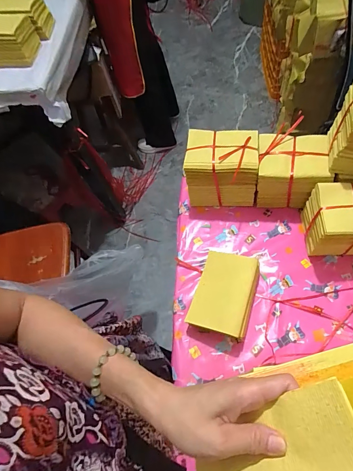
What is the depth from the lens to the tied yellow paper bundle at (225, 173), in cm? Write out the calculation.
Edges: (219, 130), (219, 207)
Actual size parallel to the image plane: about 18.5 cm
Size in pixels = 207 - 130 = 77 px
Focal length: about 300 px
Distance = focal length * actual size / size in pixels = 300 * 18.5 / 77 = 72.1 cm
